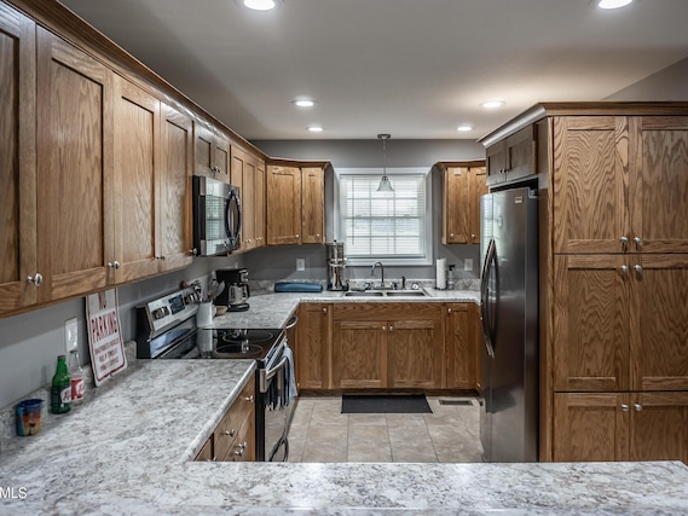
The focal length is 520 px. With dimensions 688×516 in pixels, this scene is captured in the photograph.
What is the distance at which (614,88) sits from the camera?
3.50 m

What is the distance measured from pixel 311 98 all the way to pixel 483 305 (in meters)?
1.87

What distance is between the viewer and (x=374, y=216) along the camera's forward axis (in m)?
5.58

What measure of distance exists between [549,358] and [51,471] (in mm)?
2231

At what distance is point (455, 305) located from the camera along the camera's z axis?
4.74 meters

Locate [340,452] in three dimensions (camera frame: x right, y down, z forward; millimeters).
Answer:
(-24, 1346, 3620)

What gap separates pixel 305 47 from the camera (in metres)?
2.71

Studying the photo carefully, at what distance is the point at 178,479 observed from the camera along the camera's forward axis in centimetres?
131

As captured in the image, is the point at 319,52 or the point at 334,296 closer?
the point at 319,52

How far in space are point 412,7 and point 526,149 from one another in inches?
41.8

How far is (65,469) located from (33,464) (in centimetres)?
11

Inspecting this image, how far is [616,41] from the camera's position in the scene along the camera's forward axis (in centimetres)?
262

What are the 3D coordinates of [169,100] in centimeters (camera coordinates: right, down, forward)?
(-80, -73, 243)

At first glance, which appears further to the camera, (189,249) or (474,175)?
(474,175)

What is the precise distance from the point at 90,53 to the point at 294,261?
3.93 meters

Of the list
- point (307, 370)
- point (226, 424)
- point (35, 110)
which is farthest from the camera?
point (307, 370)

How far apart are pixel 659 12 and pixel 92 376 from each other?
9.51ft

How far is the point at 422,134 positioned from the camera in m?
5.18

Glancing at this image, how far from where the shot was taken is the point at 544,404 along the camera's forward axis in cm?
271

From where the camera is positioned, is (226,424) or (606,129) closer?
(226,424)

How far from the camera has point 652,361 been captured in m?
2.68

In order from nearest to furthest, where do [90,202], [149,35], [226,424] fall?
[90,202], [226,424], [149,35]

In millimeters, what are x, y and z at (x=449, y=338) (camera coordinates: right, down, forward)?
(959, 738, 4755)
